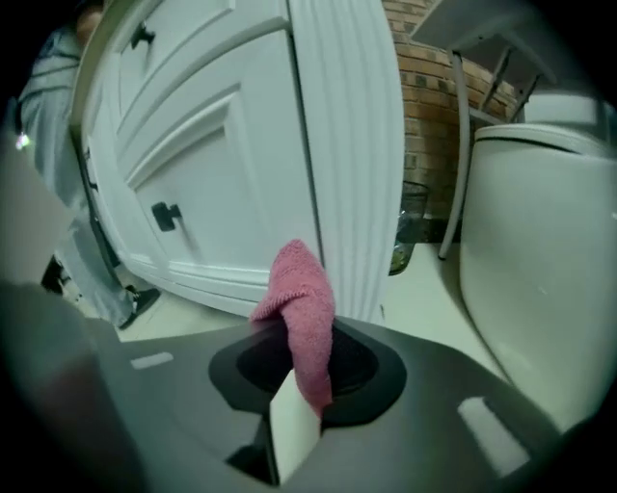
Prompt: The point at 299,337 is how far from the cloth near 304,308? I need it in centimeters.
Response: That's roughly 2.0 centimeters.

